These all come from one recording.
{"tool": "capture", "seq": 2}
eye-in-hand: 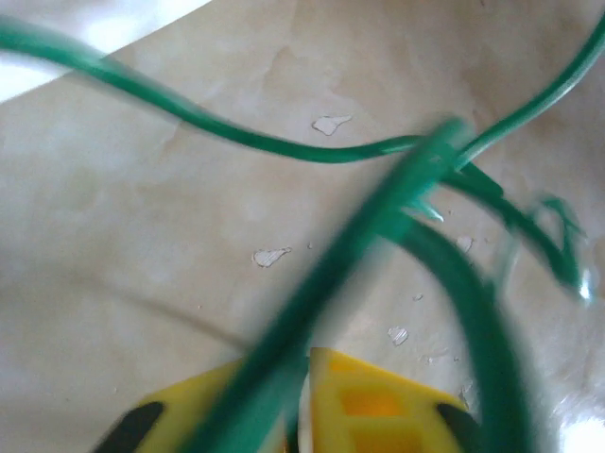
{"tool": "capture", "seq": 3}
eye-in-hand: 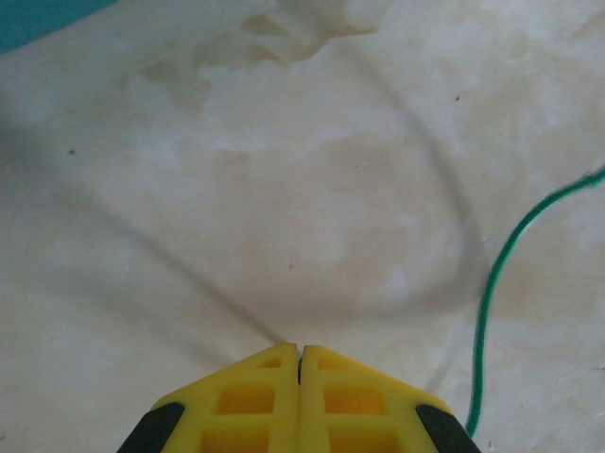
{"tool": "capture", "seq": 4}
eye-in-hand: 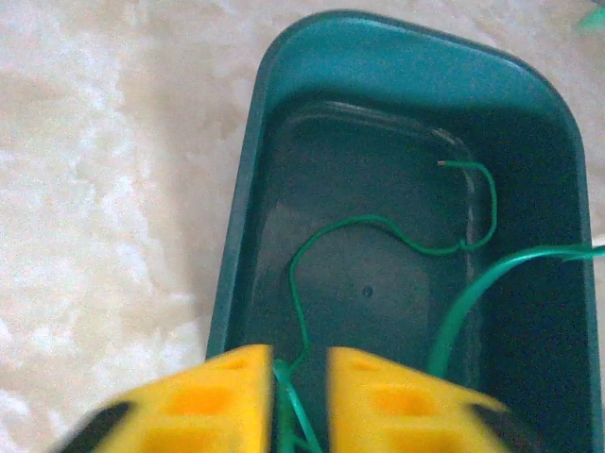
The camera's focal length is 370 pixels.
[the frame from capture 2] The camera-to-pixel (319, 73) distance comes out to 13 centimetres.
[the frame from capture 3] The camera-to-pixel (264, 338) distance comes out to 11 centimetres.
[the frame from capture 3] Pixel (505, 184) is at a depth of 13 centimetres.
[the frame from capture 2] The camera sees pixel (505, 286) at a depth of 15 centimetres.
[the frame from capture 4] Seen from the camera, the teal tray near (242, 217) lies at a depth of 14 centimetres.
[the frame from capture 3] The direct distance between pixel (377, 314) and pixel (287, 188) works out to 5 centimetres.
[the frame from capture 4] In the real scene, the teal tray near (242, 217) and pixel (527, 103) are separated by 17 centimetres, point to point.
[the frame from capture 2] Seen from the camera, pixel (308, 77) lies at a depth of 13 centimetres.
